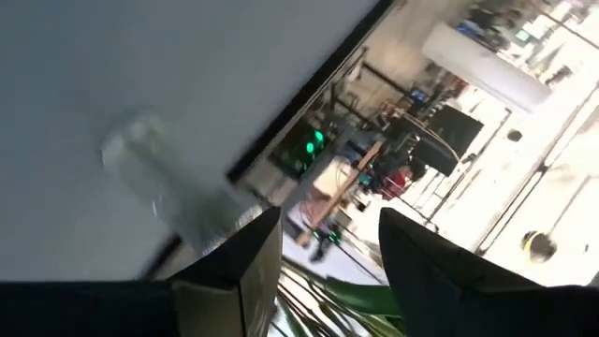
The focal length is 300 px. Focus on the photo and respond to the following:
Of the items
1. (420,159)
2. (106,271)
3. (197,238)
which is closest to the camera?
(197,238)

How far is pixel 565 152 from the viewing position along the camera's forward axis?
3.242 metres

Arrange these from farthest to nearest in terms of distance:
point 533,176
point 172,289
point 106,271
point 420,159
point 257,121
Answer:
point 533,176, point 420,159, point 257,121, point 106,271, point 172,289

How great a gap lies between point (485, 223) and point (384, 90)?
186.0cm

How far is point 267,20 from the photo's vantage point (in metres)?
0.275

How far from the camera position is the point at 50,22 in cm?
14.1

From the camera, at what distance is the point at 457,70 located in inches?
129.39

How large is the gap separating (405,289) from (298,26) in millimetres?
310

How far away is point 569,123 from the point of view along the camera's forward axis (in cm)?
319.8

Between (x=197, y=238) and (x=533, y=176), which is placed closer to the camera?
(x=197, y=238)

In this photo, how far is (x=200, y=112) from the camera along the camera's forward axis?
28.5 cm

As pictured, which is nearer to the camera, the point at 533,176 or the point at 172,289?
the point at 172,289

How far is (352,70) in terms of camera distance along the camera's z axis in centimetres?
306.1

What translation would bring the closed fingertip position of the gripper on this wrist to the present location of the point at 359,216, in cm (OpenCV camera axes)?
(56.6, 47.8, 304.9)

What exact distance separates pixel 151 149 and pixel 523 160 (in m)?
3.956

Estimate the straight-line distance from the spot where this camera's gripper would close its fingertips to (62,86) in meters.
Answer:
0.167

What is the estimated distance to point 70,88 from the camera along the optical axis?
0.169 metres

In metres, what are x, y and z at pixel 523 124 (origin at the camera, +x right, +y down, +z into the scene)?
(2.420, -0.491, 3.295)

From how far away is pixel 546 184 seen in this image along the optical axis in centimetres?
324.6

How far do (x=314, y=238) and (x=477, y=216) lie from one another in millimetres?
1849

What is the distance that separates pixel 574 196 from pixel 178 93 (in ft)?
13.719

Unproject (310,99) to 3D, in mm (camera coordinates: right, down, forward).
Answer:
(8, -104, 452)

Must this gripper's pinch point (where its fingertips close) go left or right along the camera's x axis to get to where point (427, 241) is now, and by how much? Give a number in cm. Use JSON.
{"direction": "right", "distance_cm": 2.1}

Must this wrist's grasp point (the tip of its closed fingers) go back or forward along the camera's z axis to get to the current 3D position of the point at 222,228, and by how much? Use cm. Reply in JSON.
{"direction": "forward", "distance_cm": 11.0}

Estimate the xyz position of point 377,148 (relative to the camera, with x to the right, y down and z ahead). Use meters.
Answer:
(0.675, -0.194, 2.794)

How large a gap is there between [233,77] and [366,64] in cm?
312.1

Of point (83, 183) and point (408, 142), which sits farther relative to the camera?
point (408, 142)
